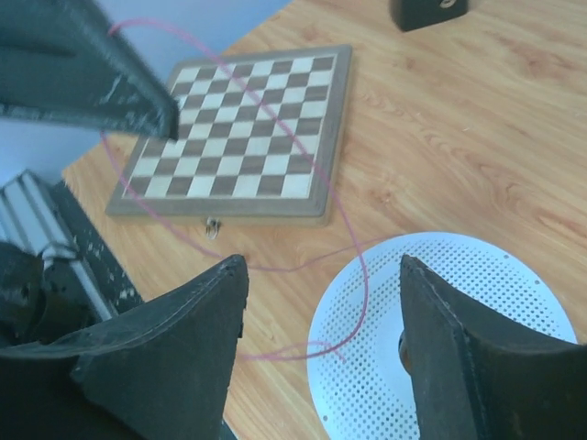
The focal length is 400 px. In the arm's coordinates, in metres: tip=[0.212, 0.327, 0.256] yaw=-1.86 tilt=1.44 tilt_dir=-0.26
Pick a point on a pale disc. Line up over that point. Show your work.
Pale disc: at (362, 385)
Spot straight below the gripper: (374, 364)
Error right in the picture ≈ -0.009 m
Error up in the picture ≈ -0.014 m
Picture right, in the arm's axes = (cos(yaw), sin(yaw)) = (cos(-1.86), sin(-1.86)) = (-0.285, -0.958)
Picture up, in the arm's axes = (-sin(yaw), cos(yaw)) = (0.958, -0.285)
Move = error right × picture right + error up × picture up = -0.009 × (-0.285, -0.958) + (-0.014) × (0.958, -0.285) = (-0.011, 0.013) m
Goal = tip + move = (0.212, 0.327) + (-0.011, 0.013) = (0.201, 0.340) m
Distance to move = √((-0.011)² + 0.013²) = 0.017 m
Lined up before moving (within 0.02 m)? 0.017 < 0.02, so yes
